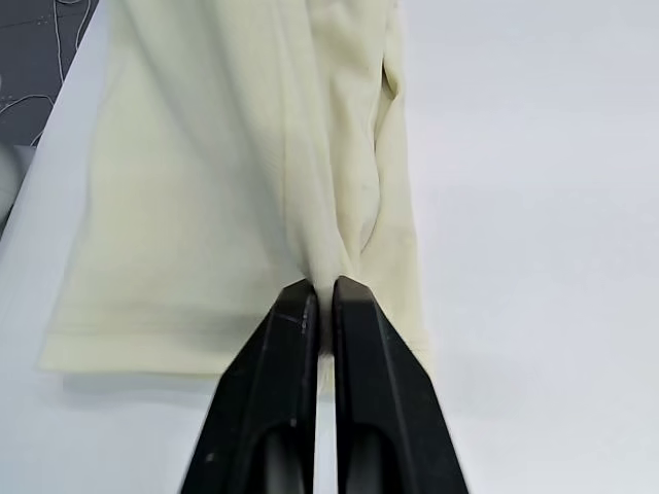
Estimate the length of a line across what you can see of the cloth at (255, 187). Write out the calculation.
Physical size: about 15.8 cm
Endpoints: (90, 187), (408, 187)
Apparent size = 408 - 90 = 318 px
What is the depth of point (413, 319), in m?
0.130
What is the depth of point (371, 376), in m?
0.060
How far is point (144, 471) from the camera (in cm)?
12.4
